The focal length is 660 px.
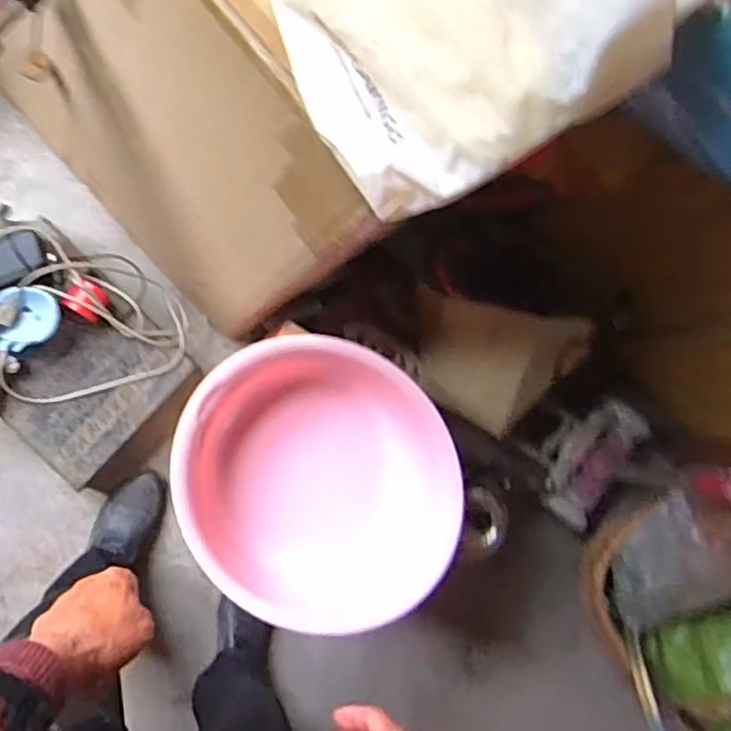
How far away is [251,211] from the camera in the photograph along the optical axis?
783 millimetres

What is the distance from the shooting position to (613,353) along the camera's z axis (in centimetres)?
134.7

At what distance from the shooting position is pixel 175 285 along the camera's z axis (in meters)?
1.22

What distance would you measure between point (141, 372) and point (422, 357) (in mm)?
516

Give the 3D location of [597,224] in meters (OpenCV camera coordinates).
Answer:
(0.353, -0.229, 1.080)

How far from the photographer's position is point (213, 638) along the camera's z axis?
1.25 m

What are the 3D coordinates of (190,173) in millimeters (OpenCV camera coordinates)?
(-242, -265, 852)

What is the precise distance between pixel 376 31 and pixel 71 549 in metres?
1.08

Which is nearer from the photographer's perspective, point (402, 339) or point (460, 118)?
point (460, 118)

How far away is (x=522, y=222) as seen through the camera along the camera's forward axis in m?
1.19

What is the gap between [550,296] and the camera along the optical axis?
1.27m

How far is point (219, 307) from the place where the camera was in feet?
3.61

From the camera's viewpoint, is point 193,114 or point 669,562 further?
point 669,562

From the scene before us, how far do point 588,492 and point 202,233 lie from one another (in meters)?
0.87

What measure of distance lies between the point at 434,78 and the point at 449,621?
1169 millimetres

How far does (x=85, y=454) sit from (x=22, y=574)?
0.27 metres

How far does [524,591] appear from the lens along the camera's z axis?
1449mm

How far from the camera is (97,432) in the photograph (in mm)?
1129

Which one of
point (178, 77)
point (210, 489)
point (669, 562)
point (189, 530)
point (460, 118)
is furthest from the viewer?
point (669, 562)

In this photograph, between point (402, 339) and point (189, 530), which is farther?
point (402, 339)

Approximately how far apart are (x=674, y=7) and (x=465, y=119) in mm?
157

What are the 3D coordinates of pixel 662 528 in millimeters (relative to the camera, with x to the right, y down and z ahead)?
(455, 243, 1201)

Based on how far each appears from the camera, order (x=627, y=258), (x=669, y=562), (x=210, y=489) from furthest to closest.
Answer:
(x=669, y=562) → (x=627, y=258) → (x=210, y=489)
